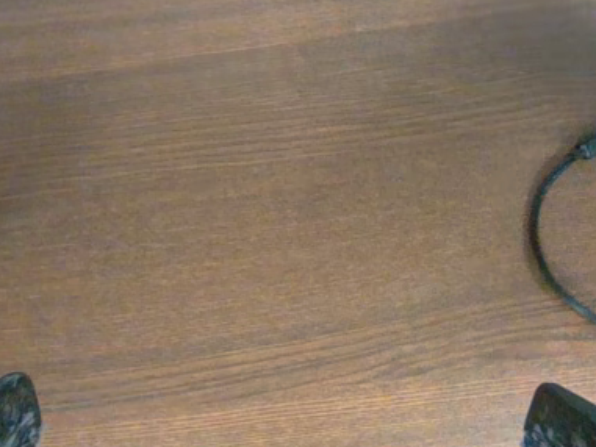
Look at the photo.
measured distance the surface at (x=513, y=322) to the surface at (x=61, y=139)	37.3 cm
est. distance the surface at (x=86, y=319) to the surface at (x=310, y=435)	17.9 cm
camera range to the surface at (x=127, y=263)	37.7 cm
depth of the surface at (x=546, y=35)	41.8 cm
the surface at (x=86, y=319) distance from lens	36.6 cm
closest between the surface at (x=349, y=349) and the surface at (x=61, y=139)	The surface at (x=349, y=349)
estimated depth of the surface at (x=513, y=322)	35.1 cm
